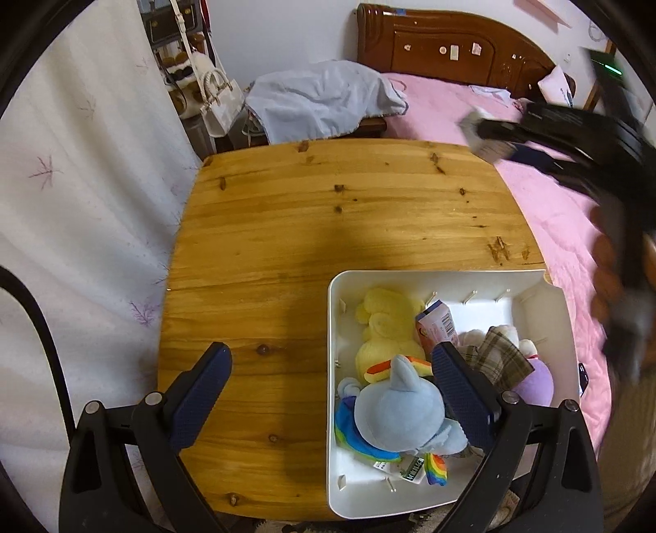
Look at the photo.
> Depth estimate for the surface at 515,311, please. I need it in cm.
28.5
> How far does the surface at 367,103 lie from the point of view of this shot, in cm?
69.7
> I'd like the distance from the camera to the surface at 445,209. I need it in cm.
37.4
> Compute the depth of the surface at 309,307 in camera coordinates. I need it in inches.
11.8
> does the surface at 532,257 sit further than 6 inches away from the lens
yes
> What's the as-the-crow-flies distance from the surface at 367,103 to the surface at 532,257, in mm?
687
